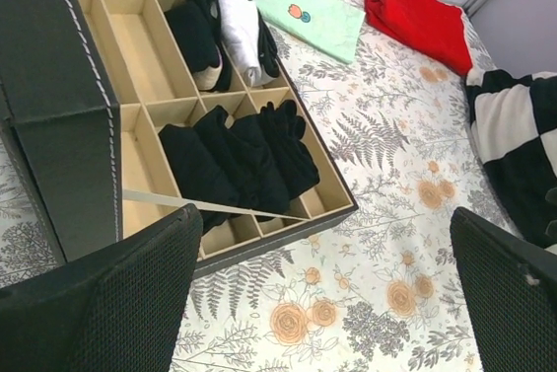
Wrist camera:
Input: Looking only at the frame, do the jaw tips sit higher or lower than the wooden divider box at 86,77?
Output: Lower
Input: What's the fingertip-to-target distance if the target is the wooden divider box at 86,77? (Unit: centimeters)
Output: Around 9 cm
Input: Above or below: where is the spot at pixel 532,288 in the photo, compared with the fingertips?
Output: Below
